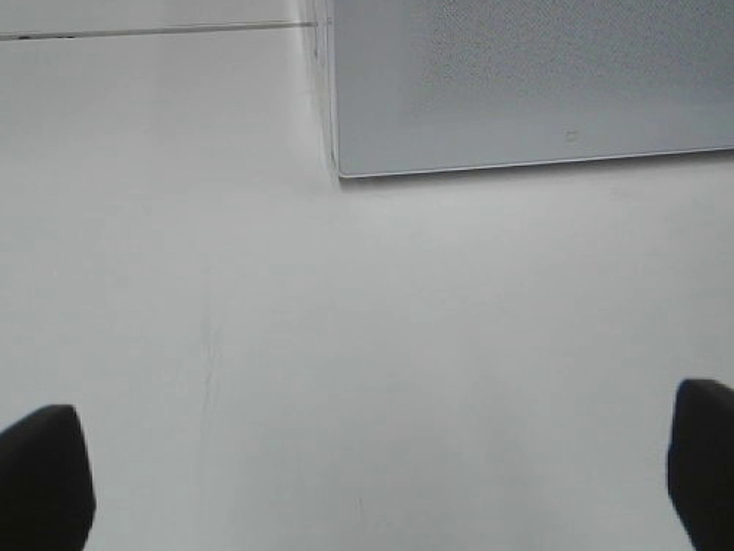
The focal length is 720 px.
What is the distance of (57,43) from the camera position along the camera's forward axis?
68.3cm

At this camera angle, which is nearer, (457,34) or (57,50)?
(457,34)

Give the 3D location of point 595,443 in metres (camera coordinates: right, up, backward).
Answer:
(0.128, -0.094, -0.405)

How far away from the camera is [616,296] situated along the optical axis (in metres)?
0.476

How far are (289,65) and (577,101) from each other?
0.902ft

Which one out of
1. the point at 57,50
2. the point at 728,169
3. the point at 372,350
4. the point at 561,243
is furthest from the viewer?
the point at 57,50

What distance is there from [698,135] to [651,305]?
0.163 m

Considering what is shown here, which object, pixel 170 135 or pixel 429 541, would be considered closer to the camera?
pixel 429 541

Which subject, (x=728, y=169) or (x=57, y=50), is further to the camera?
(x=57, y=50)

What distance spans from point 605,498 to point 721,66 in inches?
12.35

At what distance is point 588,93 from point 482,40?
0.095 metres

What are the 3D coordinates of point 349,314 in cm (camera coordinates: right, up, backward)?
(-1.1, -2.5, -46.7)

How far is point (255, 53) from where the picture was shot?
2.204 ft

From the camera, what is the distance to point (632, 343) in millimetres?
451

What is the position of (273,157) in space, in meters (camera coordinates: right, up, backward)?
(-0.074, 0.093, -0.572)

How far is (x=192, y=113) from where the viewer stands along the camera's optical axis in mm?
610

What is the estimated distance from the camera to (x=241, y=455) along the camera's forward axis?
1.319 feet

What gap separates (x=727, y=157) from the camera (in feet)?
1.874

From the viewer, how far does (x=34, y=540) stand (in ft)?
0.343

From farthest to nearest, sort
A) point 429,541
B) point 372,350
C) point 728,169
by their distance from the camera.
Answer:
point 728,169 → point 372,350 → point 429,541

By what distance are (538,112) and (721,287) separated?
17.2 cm

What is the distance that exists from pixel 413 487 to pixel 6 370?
25.1cm

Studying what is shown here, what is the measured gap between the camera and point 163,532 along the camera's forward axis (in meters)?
0.373
